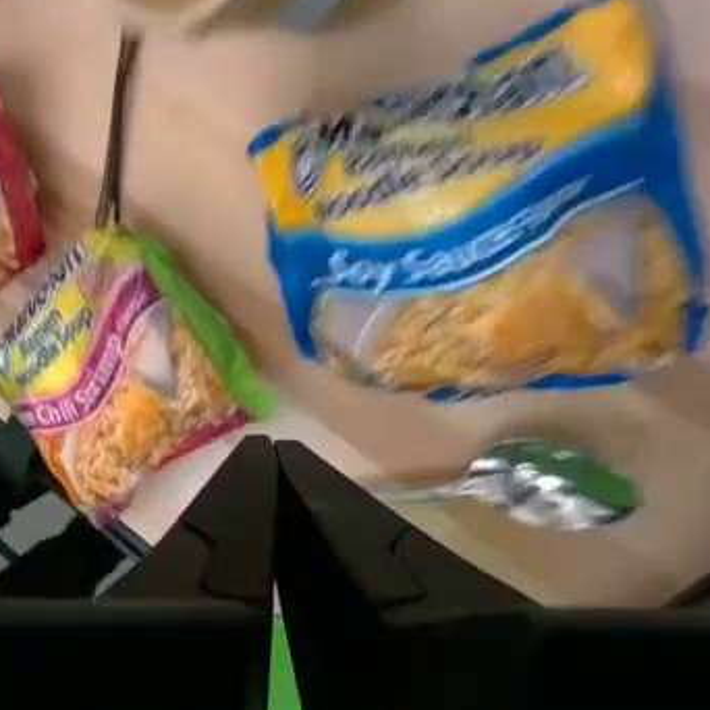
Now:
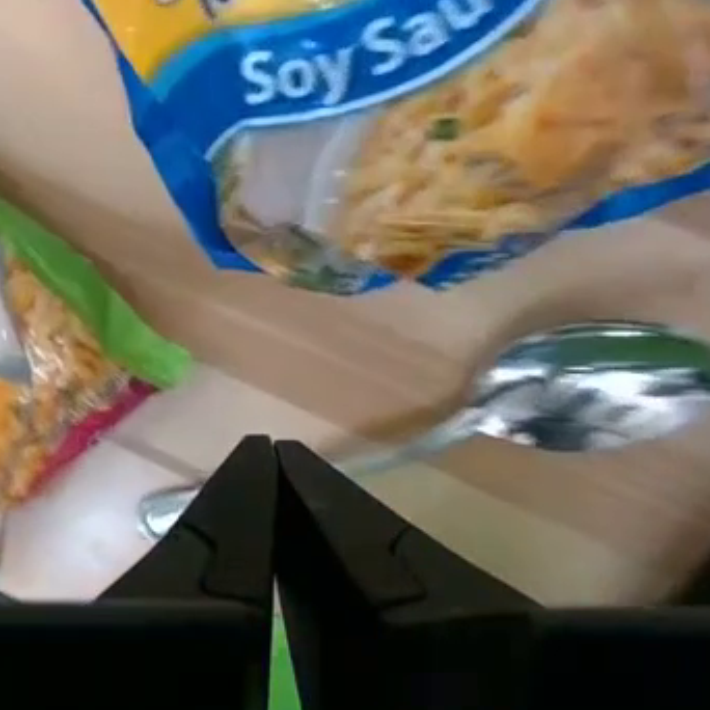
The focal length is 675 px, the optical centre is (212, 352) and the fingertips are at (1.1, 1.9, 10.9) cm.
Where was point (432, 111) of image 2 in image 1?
[437, 308]
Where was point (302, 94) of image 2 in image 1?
[362, 281]
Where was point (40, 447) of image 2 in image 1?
[172, 439]
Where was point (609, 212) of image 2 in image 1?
[551, 383]
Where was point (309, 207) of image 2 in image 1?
[357, 345]
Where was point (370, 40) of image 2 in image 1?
[409, 260]
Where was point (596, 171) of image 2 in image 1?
[537, 360]
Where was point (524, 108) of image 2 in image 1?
[488, 320]
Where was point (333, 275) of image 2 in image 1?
[373, 380]
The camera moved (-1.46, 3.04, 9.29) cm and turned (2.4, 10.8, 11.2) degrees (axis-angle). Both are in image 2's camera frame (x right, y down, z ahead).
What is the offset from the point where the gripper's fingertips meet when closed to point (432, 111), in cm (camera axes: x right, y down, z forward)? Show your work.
In image 1: (437, 308)
Lens distortion: small
With the camera's turn undone = (437, 308) rotated by (-2.4, -10.8, -11.2) degrees = (293, 309)
Disparity in y = 309 − 111 = 198 px
Pixels from centre = 309 − 352 = -43 px
Depth = (focal length × move down − pixels from centre × move ahead) / disparity = (675 × 3.04 − (-43) × 9.29) / 198 = (2052 − (-399.47)) / 198 = 2451.47 / 198 = 12.4 cm
Right of the camera = (x − centre x) × depth / focal length = (432 − 212) × 12.4 / 675 = 4.0 cm
Down from the camera = (y − centre y) × depth / focal length = (111 − 352) × 12.4 / 675 = -4.4 cm
From the fingertips = (right, down, depth) − fingertips = (4.0, -4.4, 12.4) − (1.1, 1.9, 10.9) = (2.9, -6.3, 1.5) cm
Would the fingertips close on that exact spot? no
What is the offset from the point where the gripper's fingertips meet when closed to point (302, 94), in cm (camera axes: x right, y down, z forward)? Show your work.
In image 1: (362, 281)
Lens distortion: small
With the camera's turn undone = (362, 281) rotated by (-2.4, -10.8, -11.2) degrees = (219, 296)
Disparity in y = 296 − 94 = 202 px
Pixels from centre = 296 − 352 = -56 px
Depth = (focal length × move down − pixels from centre × move ahead) / disparity = (675 × 3.04 − (-56) × 9.29) / 202 = (2052 − (-520.24)) / 202 = 2572.24 / 202 = 12.7 cm
Right of the camera = (x − centre x) × depth / focal length = (302 − 212) × 12.7 / 675 = 1.7 cm
Down from the camera = (y − centre y) × depth / focal length = (94 − 352) × 12.7 / 675 = -4.9 cm
From the fingertips = (right, down, depth) − fingertips = (1.7, -4.9, 12.7) − (1.1, 1.9, 10.9) = (0.6, -6.8, 1.8) cm
Would the fingertips close on that exact spot? no
